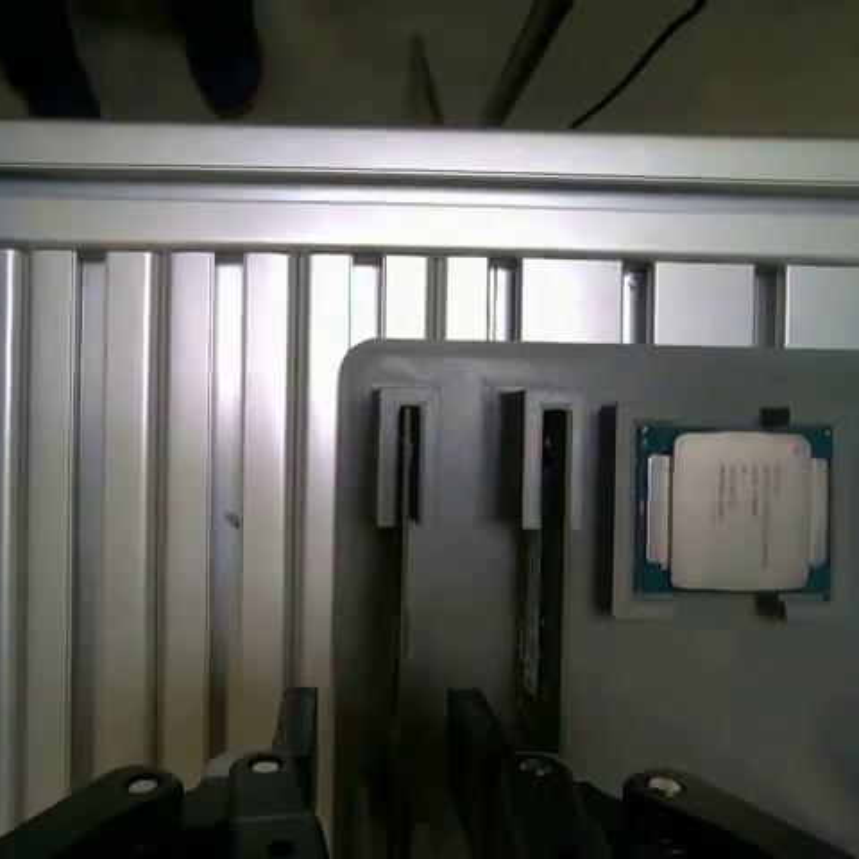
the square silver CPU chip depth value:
18.5 cm
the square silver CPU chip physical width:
3.8 cm
